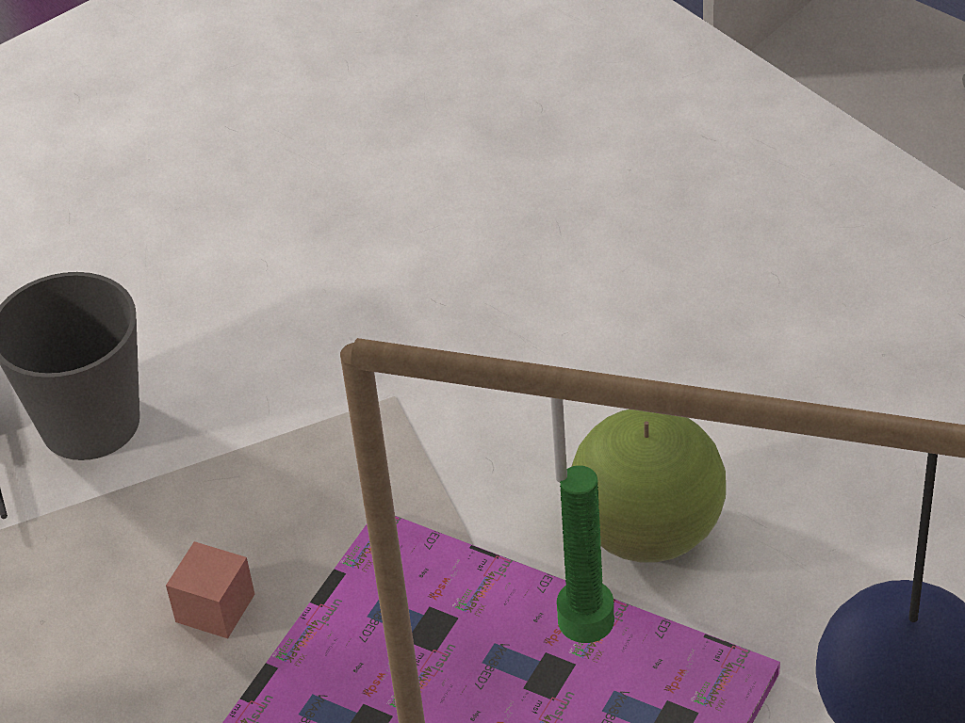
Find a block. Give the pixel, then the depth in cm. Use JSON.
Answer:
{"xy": [210, 589], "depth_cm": 117.9}

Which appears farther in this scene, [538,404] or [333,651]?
[538,404]

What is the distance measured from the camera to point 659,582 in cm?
120.5

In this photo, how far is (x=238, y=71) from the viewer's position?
1.534m

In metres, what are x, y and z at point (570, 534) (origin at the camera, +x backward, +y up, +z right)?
(-0.699, -0.054, 0.027)

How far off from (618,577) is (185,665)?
23.5cm

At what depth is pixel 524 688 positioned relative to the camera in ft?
3.766

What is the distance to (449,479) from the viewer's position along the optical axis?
1265 millimetres

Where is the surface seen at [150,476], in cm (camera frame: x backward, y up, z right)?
(-128.1, -6.6, -18.9)

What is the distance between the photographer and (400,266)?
4.556 feet

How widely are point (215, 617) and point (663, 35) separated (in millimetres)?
563

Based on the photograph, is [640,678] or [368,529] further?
[640,678]

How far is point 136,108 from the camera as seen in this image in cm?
151.3

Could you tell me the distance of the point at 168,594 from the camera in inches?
46.81

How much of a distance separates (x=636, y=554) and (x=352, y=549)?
0.511 feet

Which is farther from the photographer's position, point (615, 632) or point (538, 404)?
point (538, 404)

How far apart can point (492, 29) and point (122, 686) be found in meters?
0.578

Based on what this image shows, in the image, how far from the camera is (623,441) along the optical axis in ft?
3.854
